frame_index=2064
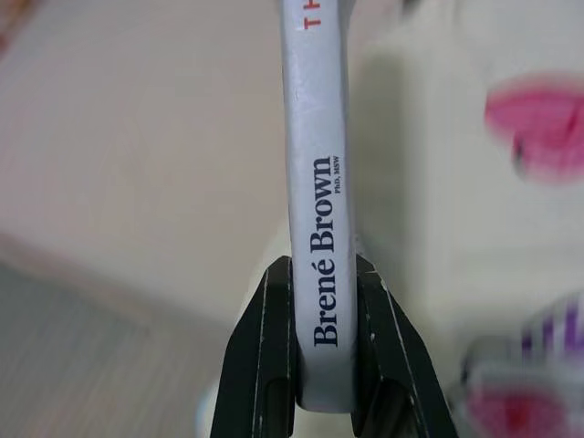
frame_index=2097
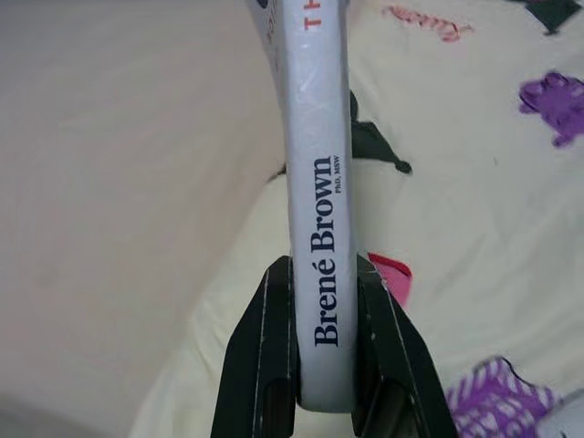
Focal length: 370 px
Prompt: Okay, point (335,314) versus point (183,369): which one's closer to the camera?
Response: point (335,314)

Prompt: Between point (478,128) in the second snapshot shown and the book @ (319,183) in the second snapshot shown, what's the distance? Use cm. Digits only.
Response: 40.2

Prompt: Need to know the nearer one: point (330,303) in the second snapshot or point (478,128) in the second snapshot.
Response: point (330,303) in the second snapshot

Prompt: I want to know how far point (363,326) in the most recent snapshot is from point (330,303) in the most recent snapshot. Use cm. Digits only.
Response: 0.9

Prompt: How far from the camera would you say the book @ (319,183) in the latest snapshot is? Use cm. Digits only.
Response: 7.0

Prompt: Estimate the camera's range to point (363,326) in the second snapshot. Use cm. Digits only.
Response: 7.3

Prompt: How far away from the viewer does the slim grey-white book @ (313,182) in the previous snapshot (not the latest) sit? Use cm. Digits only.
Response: 7.3

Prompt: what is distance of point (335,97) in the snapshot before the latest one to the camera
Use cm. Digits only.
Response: 7.6

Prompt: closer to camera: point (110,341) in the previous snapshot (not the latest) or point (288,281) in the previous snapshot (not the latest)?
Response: point (288,281) in the previous snapshot (not the latest)

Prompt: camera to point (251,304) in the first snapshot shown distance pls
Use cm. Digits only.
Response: 7.7

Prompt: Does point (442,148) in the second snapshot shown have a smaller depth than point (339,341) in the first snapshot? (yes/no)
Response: No.

